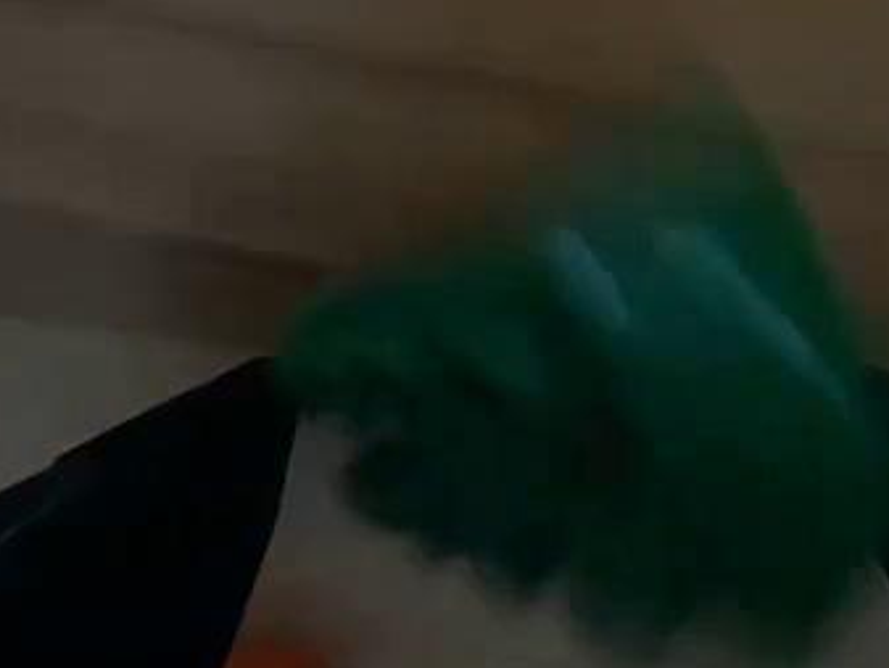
Q1. How far away from the viewer does the studded green brick @ (605, 413) sit?
A1. 10cm

